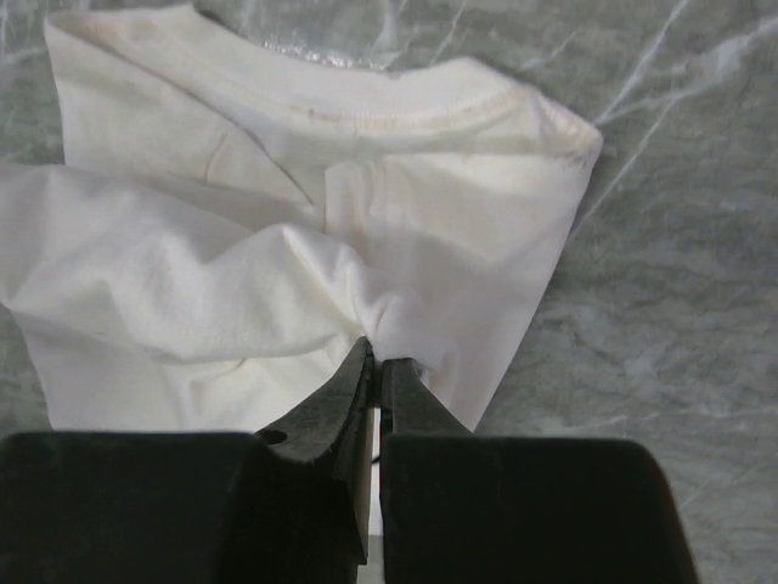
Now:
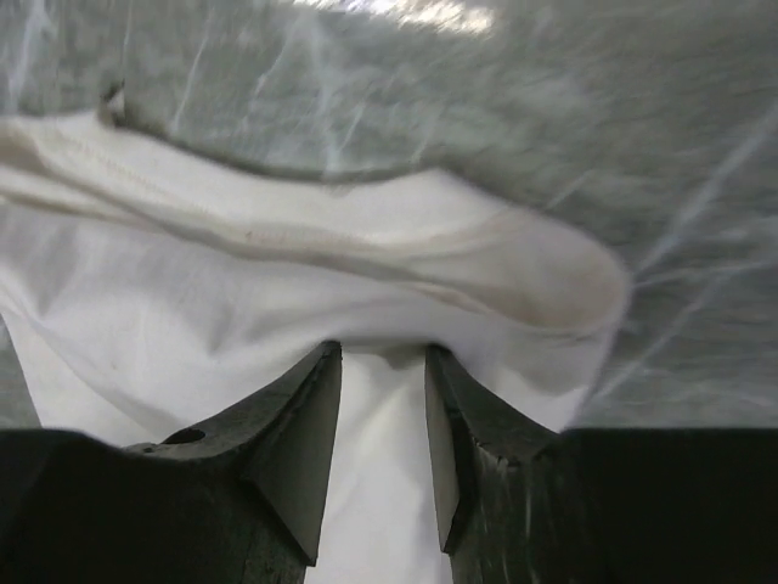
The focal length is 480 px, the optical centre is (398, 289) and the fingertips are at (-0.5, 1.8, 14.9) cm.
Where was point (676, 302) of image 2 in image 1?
[640, 126]
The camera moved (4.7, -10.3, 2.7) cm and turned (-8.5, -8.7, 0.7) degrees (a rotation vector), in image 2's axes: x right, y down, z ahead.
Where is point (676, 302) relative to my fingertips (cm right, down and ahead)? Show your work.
Same point in image 1: (640, 126)
Lens distortion: small
Corrected for the turn = (640, 126) rotated by (8.5, 8.7, -0.7) degrees = (759, 16)
Shift in y = 16 − 302 = -286 px
Pixels from centre = 16 − 289 = -273 px
Depth = (focal length × move down − pixels from centre × move ahead) / shift = (480 × (-10.3) − (-273) × 2.7) / (-286) = (-4944 − (-737.1)) / (-286) = -4206.9 / (-286) = 14.7 cm
Right of the camera = (x − centre x) × depth / focal length = (676 − 398) × 14.7 / 480 = 8.5 cm
Down from the camera = (y − centre y) × depth / focal length = (302 − 289) × 14.7 / 480 = 0.4 cm
Offset = (right, down, depth) − fingertips = (8.5, 0.4, 14.7) − (-0.5, 1.8, 14.9) = (9.0, -1.4, -0.2) cm
Would the fingertips close on that exact spot? no
